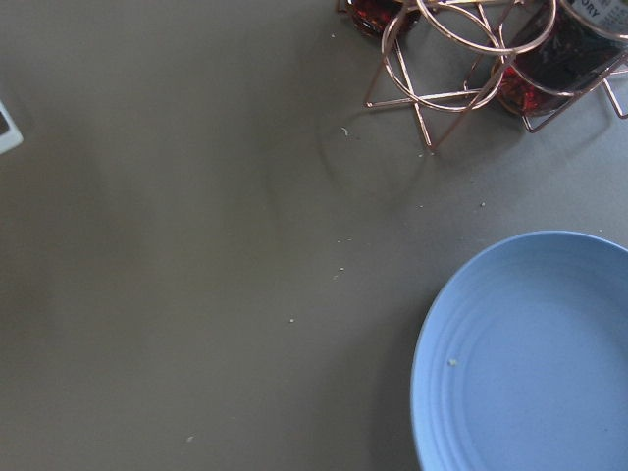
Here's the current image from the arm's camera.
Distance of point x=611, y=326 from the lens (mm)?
The depth is 333 mm.
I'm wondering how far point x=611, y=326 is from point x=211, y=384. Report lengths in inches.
About 11.3 in.
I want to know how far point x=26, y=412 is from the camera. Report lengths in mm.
It's about 270 mm away.
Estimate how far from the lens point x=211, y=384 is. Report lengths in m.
I'd estimate 0.288 m.
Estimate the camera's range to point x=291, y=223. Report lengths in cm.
Estimated at 32.5 cm.
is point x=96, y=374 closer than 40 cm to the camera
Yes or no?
Yes.
